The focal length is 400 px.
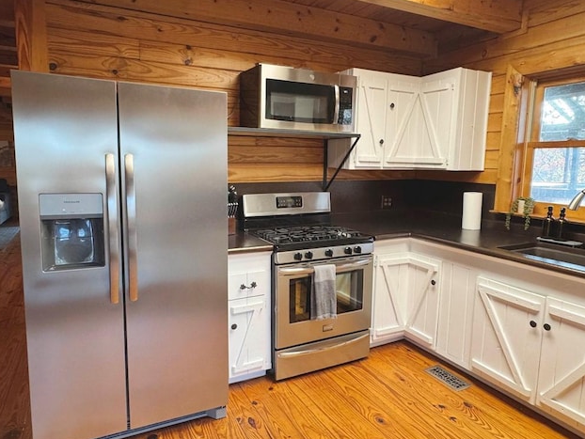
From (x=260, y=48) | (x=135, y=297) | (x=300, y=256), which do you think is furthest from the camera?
(x=260, y=48)

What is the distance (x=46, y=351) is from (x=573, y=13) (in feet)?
11.3

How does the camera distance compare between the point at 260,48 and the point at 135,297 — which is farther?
the point at 260,48

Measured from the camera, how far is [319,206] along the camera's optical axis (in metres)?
3.12

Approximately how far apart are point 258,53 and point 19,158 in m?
1.79

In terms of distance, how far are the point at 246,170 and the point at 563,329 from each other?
6.97ft

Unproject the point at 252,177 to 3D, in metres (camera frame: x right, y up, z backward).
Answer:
(-0.29, 0.31, -2.93)

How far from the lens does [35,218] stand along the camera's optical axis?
1.63m

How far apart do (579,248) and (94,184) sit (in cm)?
267

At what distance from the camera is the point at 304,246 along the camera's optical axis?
7.91 ft

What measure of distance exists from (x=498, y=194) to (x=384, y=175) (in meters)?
0.93

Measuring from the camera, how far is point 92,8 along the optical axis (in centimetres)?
239

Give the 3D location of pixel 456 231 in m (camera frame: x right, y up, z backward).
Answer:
(1.18, -0.09, -2.84)

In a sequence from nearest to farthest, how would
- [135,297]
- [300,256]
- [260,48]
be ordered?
[135,297] < [300,256] < [260,48]

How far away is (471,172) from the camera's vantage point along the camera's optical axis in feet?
10.4

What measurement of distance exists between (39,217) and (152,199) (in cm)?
45

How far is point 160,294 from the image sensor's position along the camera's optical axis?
1.90 m

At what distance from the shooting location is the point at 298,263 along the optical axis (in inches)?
94.6

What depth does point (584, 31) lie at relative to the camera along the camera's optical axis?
241cm

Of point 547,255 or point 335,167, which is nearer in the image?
point 547,255

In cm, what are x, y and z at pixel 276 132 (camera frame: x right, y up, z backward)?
(-11, 57, -259)

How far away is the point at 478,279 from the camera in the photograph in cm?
237
